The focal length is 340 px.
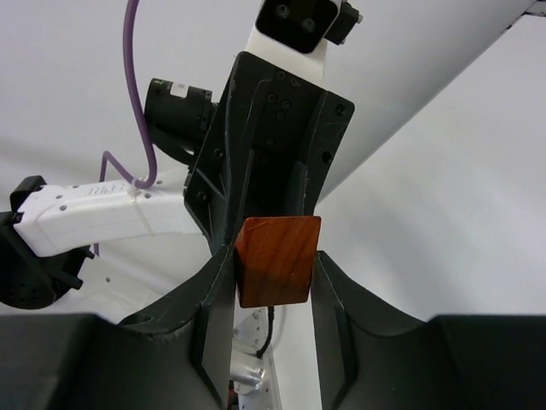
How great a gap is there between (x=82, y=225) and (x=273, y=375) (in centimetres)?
39.9

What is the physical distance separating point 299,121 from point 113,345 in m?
0.20

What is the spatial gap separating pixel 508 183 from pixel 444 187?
0.09 meters

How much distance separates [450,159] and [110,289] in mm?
541

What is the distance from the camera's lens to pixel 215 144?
0.21 meters

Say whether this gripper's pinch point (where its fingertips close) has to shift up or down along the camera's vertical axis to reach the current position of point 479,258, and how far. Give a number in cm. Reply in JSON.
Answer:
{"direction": "down", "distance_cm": 4.1}

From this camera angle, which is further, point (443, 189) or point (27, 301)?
point (443, 189)

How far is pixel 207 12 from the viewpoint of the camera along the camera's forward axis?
0.59 m

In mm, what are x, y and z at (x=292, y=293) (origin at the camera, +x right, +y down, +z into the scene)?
(5, 34, 136)

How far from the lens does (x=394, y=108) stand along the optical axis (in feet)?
2.48

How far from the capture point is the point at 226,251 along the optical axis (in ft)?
0.44

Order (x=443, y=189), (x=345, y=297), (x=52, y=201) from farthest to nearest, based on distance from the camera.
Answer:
(x=443, y=189), (x=52, y=201), (x=345, y=297)

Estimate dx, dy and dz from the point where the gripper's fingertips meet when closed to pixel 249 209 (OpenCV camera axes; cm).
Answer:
(-1.8, -2.1, 8.5)

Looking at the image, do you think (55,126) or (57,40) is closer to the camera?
(57,40)

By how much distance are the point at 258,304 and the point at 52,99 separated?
70.3 centimetres

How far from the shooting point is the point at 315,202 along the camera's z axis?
0.636ft

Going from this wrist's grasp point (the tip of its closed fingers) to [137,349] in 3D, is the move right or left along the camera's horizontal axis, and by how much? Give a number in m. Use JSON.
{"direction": "left", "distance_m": 0.016}

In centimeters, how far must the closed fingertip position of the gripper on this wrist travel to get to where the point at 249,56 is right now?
11.9

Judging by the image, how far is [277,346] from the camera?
597 millimetres

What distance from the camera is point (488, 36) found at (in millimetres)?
695

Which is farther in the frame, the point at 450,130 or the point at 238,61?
the point at 450,130

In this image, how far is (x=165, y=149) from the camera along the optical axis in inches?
11.60

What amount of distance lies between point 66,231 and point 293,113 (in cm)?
27.0

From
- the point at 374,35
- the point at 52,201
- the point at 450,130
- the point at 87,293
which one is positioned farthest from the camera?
the point at 374,35

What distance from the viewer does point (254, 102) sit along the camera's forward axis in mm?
194

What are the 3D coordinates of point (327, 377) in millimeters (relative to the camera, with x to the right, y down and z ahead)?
(14, 49, 97)

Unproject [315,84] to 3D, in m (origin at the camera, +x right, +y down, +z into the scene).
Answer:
(0.023, -0.080, 0.216)
